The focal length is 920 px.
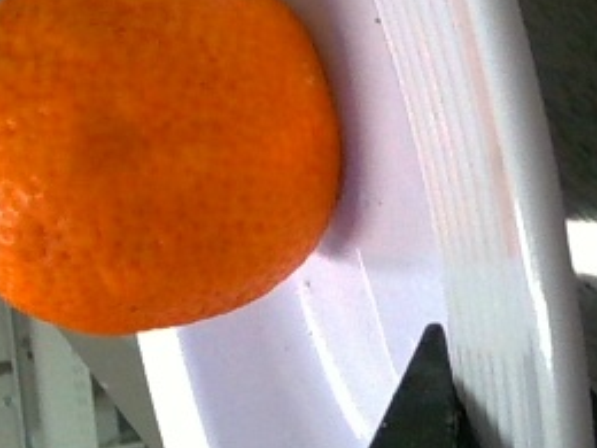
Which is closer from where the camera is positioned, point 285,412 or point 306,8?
point 306,8

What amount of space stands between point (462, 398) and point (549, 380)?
23mm

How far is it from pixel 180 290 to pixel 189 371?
0.086 m

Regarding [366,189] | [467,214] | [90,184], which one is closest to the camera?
[467,214]

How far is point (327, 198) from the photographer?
161 mm

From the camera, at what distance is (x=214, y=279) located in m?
0.147

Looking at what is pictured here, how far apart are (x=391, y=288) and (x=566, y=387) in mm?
90

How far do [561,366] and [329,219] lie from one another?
0.367 ft

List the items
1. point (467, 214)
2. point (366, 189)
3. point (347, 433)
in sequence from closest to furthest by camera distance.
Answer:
point (467, 214), point (366, 189), point (347, 433)

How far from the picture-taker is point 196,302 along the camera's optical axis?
0.149m

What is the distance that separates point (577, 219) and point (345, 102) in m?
0.071

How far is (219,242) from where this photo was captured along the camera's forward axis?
0.144 metres

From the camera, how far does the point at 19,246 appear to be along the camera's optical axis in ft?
0.449

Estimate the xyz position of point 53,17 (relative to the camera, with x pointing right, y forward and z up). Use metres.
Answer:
(-0.038, 0.145, 0.032)

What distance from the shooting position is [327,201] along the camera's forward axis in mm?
162

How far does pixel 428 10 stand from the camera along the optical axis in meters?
0.071

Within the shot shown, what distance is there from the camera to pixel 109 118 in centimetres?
13.7

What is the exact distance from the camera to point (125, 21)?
0.145 metres

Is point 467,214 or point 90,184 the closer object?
point 467,214

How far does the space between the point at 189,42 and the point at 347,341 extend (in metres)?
0.067

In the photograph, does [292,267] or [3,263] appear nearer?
[3,263]

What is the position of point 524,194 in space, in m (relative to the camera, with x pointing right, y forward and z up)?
(0.016, 0.063, 0.002)

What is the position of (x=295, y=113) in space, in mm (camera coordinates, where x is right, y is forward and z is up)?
(0, 151, 18)
